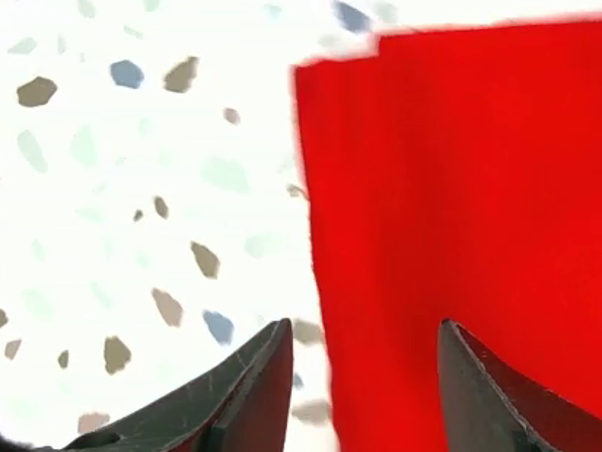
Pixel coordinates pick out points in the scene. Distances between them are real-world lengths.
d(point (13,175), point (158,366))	4.5 inches.
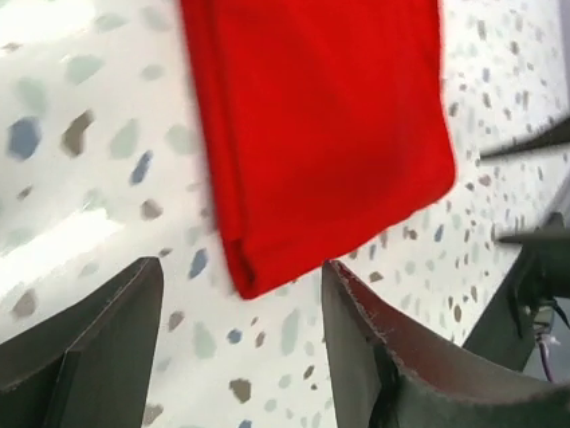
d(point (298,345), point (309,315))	0.8 inches.
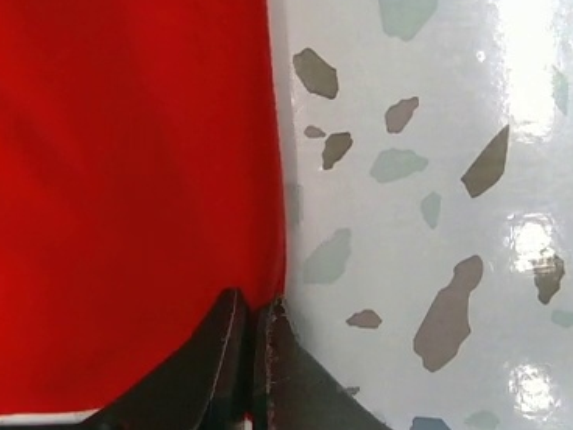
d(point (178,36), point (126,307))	2.8 inches.
